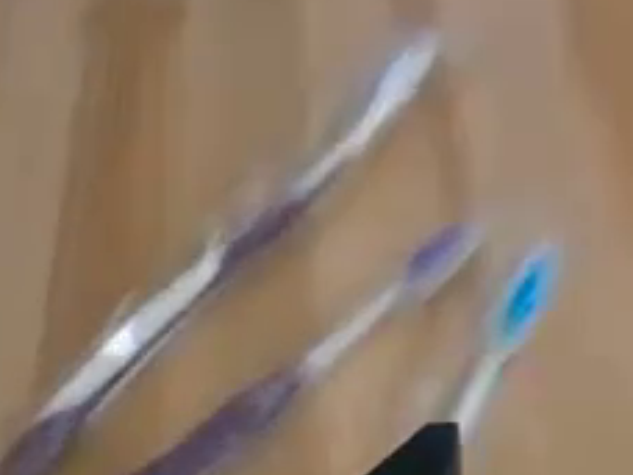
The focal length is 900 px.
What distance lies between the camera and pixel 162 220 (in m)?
0.28

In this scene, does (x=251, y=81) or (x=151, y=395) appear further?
(x=251, y=81)

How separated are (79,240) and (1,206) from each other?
2.9cm

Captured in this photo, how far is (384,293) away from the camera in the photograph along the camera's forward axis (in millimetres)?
256

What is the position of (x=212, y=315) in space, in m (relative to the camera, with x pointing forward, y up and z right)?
(0.260, -0.022, -0.028)

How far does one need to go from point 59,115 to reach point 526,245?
0.16 m

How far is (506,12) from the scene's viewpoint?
0.32 m

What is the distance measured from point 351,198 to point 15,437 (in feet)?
0.37

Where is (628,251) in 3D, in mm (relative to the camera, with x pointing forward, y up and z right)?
(252, -4, 91)

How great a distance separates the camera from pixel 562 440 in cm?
22.1

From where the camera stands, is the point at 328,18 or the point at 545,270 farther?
the point at 328,18

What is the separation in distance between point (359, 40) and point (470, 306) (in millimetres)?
115

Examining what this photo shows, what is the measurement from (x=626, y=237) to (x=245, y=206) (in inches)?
4.49

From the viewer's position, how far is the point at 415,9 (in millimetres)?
325

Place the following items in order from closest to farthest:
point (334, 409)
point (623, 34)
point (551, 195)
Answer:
point (334, 409) < point (551, 195) < point (623, 34)

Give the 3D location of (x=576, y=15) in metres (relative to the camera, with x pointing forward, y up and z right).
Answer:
(0.314, 0.079, 0.092)

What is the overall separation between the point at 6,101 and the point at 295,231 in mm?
114

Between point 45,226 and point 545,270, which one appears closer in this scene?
point 545,270

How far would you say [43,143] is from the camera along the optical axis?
1.019 ft

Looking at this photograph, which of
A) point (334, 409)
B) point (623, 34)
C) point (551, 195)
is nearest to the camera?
point (334, 409)

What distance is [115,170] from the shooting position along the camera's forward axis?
299mm

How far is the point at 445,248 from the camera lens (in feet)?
0.86

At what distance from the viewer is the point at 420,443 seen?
0.10 metres
